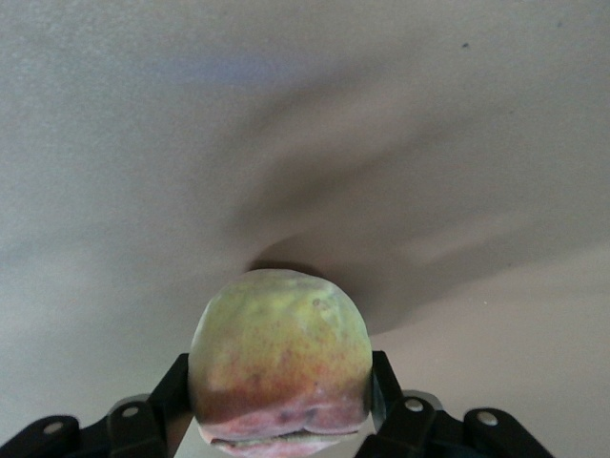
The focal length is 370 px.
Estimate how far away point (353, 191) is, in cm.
13.8
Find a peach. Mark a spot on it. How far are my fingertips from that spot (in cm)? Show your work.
Where the fingertips would meet: pixel (283, 364), depth ≈ 16.4 cm
Peach: pixel (280, 355), depth ≈ 12.2 cm
Ahead = object depth − fingertip depth = 12.2 − 16.4 = -4.2 cm
Right of the fingertips ≈ 0.2 cm
Down from the fingertips ≈ -1.8 cm
Distance = √(ahead² + right² + down²) = √((-4.2)² + 0.2² + (-1.8)²) = 4.6 cm
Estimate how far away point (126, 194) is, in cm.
14.3
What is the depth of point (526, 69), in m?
0.108
